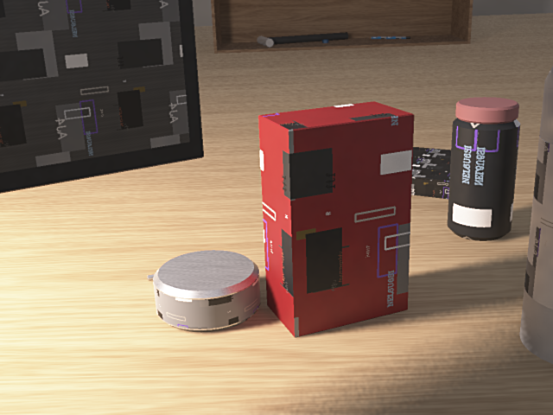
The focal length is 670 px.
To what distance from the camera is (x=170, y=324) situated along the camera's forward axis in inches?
20.34

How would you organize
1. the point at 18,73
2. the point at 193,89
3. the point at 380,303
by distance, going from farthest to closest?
the point at 380,303 → the point at 193,89 → the point at 18,73

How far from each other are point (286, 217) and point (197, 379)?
0.127 metres

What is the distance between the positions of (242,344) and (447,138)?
65.3cm

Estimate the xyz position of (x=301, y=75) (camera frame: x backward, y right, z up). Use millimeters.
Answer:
(-1688, 62, 332)

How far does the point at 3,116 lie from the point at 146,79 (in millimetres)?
82

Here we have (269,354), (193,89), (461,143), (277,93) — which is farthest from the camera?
(277,93)

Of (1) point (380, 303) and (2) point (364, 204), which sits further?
(1) point (380, 303)

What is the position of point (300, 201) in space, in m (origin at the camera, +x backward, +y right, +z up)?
(-0.466, 0.017, 0.004)

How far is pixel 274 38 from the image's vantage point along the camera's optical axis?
227.6cm

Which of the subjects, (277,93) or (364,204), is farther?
(277,93)

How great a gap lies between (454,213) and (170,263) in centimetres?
28.9

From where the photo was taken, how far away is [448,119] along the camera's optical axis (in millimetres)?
1164

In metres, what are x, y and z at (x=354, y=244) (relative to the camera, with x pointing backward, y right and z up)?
(-0.494, 0.058, -0.027)

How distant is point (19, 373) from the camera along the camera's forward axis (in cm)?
46.9

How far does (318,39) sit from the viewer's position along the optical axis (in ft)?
7.610

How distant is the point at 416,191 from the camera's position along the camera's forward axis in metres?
0.792

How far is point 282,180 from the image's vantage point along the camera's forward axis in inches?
18.54

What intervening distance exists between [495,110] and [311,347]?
286 millimetres

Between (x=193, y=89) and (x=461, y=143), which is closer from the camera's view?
(x=193, y=89)

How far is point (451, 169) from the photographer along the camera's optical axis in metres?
0.659

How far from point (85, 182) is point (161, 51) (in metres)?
0.537

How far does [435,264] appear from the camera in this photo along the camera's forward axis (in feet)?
2.005
